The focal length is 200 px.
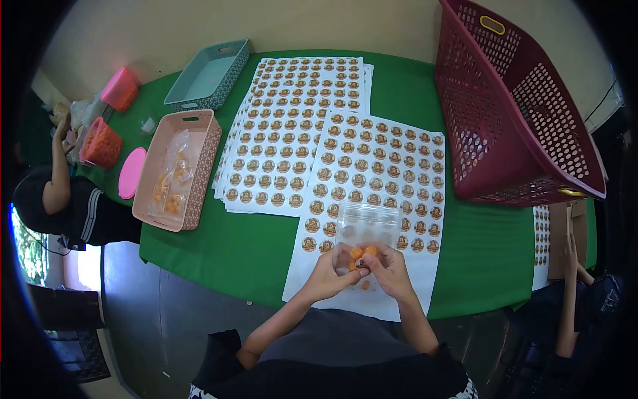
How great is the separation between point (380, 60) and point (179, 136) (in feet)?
2.290

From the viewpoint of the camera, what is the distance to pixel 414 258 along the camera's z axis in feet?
1.306

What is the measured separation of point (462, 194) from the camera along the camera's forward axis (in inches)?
15.28

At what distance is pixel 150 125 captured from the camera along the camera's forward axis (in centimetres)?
51.2

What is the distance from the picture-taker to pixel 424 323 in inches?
10.63

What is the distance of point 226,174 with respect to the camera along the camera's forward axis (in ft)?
1.527

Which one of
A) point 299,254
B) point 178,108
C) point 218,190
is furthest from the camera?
point 178,108

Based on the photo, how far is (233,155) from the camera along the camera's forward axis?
47.7cm

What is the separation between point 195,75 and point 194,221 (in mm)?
592

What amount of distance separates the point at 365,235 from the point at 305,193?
157mm

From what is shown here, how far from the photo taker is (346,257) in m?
0.334

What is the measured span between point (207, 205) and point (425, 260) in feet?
1.739

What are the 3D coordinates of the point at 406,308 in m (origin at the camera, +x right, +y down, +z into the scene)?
(0.133, 0.185, 0.272)

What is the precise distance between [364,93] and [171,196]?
605mm

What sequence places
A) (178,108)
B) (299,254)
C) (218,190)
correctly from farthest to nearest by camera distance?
(178,108), (218,190), (299,254)

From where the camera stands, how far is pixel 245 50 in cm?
56.4

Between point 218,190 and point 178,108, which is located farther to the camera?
point 178,108

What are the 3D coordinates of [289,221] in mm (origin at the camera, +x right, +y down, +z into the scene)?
(-73, 60, 432)

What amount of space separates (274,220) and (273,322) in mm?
219

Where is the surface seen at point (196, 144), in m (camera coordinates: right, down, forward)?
(-0.362, -0.139, 0.486)

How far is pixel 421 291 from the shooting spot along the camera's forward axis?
1.229 ft

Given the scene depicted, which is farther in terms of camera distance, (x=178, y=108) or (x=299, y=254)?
(x=178, y=108)
